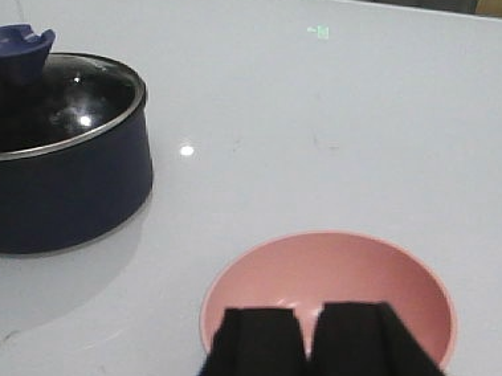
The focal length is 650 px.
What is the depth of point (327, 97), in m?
0.689
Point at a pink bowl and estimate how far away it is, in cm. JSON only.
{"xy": [298, 272], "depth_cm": 40.4}
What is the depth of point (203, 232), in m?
0.499
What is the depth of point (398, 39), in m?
0.822
